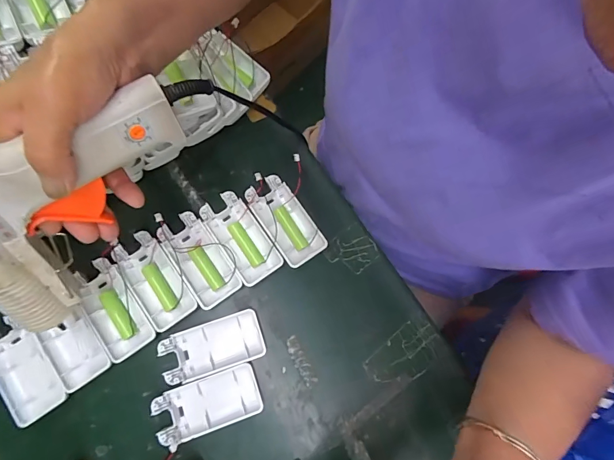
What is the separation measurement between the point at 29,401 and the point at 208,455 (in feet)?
0.56

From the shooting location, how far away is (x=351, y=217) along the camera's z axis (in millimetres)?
376

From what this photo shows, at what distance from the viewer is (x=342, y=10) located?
0.842 ft

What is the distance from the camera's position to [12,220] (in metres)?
0.20

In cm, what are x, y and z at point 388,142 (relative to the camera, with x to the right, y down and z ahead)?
(6.0, -6.6, 26.7)

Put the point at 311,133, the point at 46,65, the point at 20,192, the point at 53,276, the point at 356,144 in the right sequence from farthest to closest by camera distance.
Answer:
the point at 311,133, the point at 356,144, the point at 53,276, the point at 20,192, the point at 46,65

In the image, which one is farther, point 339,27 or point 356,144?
point 356,144

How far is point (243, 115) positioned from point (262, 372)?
10.49 inches

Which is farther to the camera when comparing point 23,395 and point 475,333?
point 475,333

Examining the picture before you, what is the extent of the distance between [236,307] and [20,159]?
214 mm

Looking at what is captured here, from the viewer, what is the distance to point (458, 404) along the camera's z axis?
345 millimetres

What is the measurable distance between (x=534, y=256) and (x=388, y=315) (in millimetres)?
151

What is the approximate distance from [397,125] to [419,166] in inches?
1.31

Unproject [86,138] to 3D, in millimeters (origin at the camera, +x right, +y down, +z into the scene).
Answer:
(-129, -53, 199)

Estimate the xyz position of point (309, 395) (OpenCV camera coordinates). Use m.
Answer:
(0.002, 0.157, 0.334)

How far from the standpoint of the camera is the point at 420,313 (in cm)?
36.2

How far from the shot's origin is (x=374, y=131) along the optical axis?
0.892 ft

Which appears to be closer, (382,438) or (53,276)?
(53,276)

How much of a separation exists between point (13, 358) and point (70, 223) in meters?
0.19

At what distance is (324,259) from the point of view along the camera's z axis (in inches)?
14.35

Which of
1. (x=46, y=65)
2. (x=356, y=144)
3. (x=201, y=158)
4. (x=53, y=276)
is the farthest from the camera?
(x=201, y=158)

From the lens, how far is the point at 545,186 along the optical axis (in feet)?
0.67

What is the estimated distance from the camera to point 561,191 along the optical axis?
19.9cm
